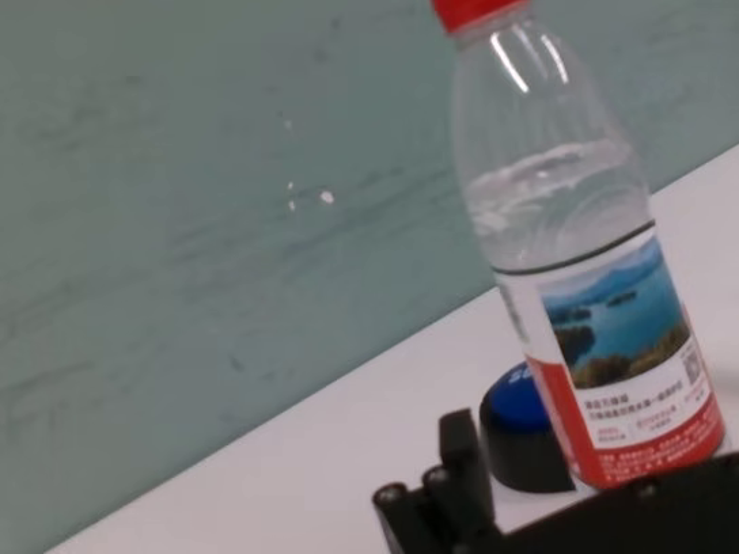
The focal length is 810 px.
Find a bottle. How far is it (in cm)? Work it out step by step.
Location: (548, 167)
Opposite edges: (479, 244), (647, 188)
Apparent size = √((647 − 479)² + (244 − 188)²) = 177 px
True size ≈ 6.1 cm
Distance from the camera = focal length × true size / apparent size = 810 × 6.1 / 177 = 27.9 cm
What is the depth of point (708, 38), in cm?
75.4
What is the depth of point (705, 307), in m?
0.49
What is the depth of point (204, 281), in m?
0.54
